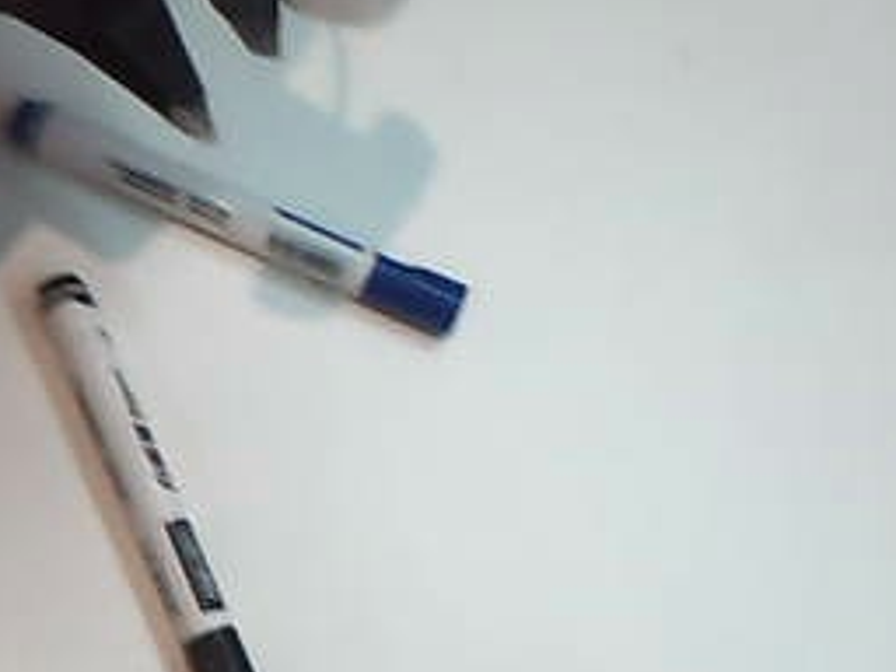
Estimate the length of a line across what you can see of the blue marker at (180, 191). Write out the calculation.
Real size ≈ 14.4 cm
Edge pixels: (7, 115), (456, 312)
Size in pixels = √((456 - 7)² + (312 - 115)²) = 490 px
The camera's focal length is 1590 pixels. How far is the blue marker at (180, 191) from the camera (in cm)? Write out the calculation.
Depth = focal length × real size / size in pixels = 1590 × 14.4 / 490 = 46.7 cm
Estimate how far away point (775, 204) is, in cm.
54.9
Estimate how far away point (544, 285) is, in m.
0.51
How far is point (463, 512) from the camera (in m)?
0.47
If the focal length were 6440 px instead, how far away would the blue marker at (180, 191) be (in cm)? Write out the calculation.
Depth = focal length × real size / size in pixels = 6440 × 14.4 / 490 = 189.3 cm
